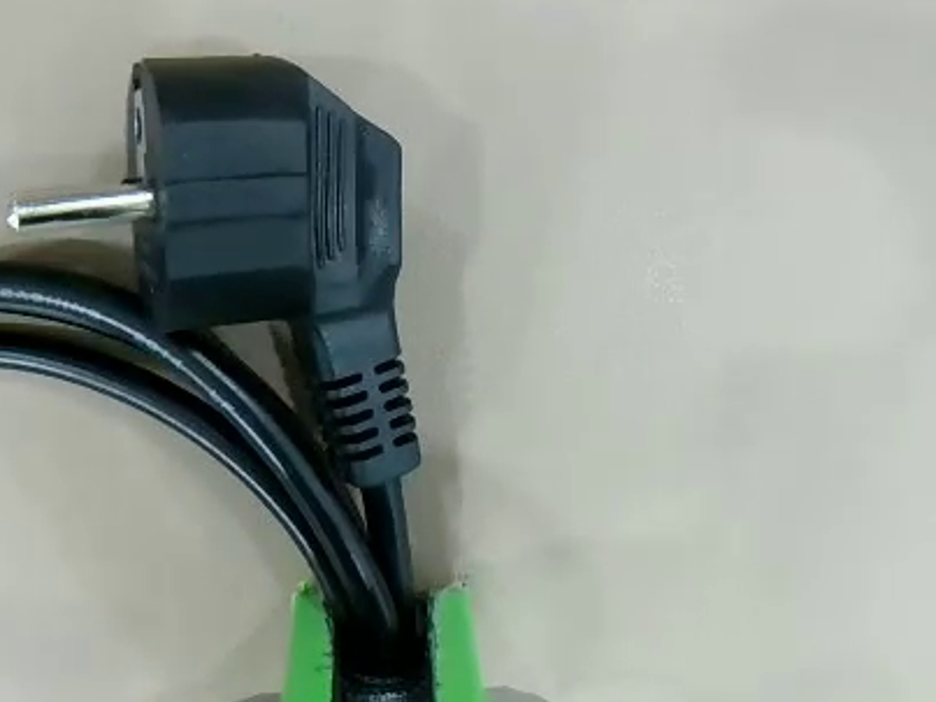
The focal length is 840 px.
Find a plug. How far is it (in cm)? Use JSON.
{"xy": [261, 198], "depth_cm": 9.9}
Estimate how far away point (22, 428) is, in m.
0.139
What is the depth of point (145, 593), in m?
0.153
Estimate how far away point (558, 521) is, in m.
0.152
